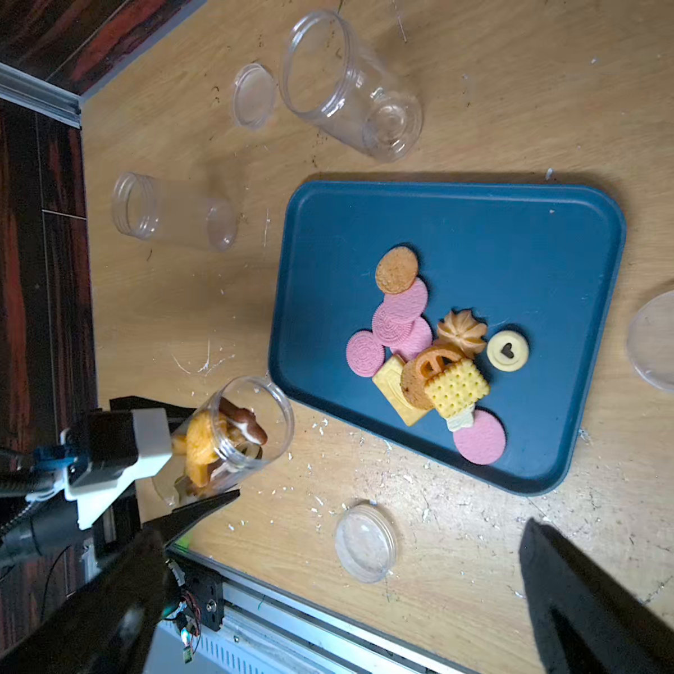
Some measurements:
Query: fingertips to the cookies at (x=429, y=355) under 0.1 m?
Result: nope
Query: The blue tray at (x=493, y=245) is the target. How far do I shift sideways and vertically to align? Use meters.
Result: 0.122 m to the right and 0.012 m up
Query: Tell me how far the end effector's fingertips are from the jar at (x=227, y=440). Use meters.
Result: about 0.184 m
Query: Range to the blue tray at (x=493, y=245)? Use meters.
Result: about 0.305 m
